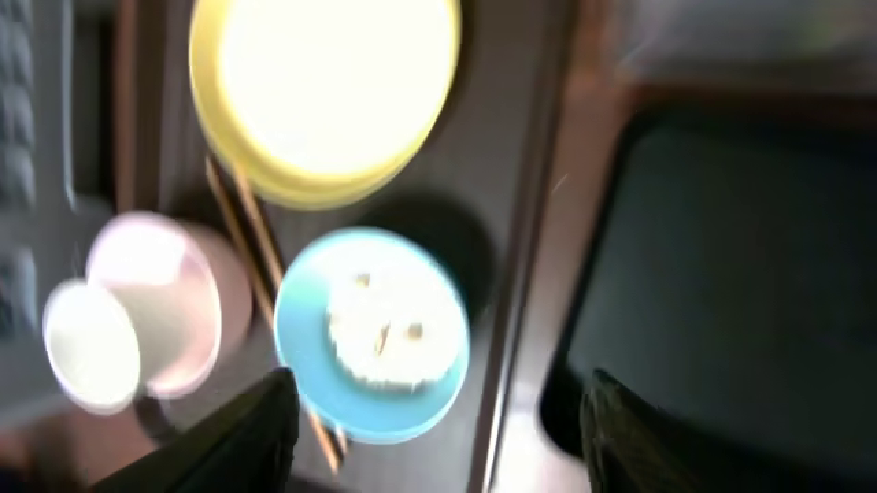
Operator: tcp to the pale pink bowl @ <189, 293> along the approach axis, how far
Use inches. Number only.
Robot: 7.0
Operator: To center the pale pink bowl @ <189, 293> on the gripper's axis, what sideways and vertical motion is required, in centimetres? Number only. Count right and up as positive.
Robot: [-16.1, -7.8]
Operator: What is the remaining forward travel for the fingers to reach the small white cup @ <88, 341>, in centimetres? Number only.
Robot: 13.7
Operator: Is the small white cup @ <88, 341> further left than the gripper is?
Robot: yep
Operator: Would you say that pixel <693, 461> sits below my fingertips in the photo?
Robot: yep
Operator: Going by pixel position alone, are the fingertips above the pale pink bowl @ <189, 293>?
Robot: nope
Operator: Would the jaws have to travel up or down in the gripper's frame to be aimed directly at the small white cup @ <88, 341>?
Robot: down
